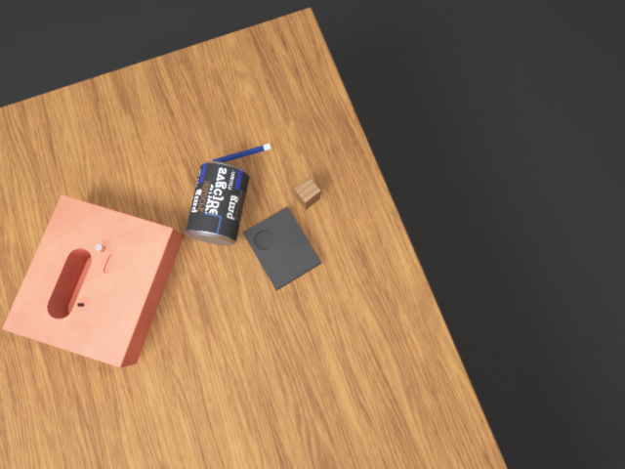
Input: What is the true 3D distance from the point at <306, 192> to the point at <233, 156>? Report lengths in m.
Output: 0.139
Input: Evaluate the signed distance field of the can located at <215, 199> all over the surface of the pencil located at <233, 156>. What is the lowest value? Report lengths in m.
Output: 0.018
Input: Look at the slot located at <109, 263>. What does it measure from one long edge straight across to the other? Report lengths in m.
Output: 0.011
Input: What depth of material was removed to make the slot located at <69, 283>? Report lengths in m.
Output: 0.051
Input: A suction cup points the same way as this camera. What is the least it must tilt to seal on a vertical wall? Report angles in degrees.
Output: 78
